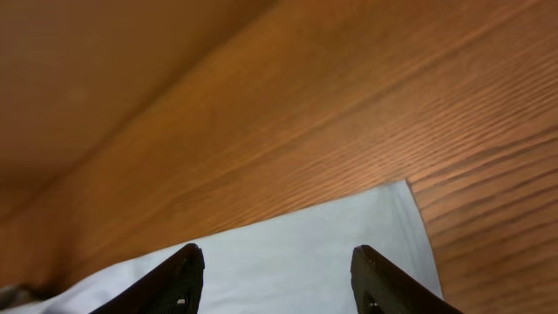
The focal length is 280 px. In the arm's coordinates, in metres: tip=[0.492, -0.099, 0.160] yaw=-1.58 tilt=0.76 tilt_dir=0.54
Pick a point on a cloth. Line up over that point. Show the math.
Cloth: at (277, 260)
Going straight down, the gripper lands at: (364, 233)
Error right in the image ≈ -0.083 m
Error up in the image ≈ -0.028 m
Image right, in the arm's axes = (cos(yaw), sin(yaw)) = (cos(-1.58), sin(-1.58)) = (-0.009, -1.000)
Image up, in the arm's axes = (-sin(yaw), cos(yaw)) = (1.000, -0.009)
Move = error right × image right + error up × image up = -0.083 × (-0.009, -1.000) + (-0.028) × (1.000, -0.009) = (-0.027, 0.083) m
New position = tip + move = (0.492, -0.099) + (-0.027, 0.083) = (0.465, -0.016) m
Length of the move = √((-0.027)² + 0.083²) = 0.087 m
Lined up already (within 0.02 m)? 0.087 ≥ 0.02, so no
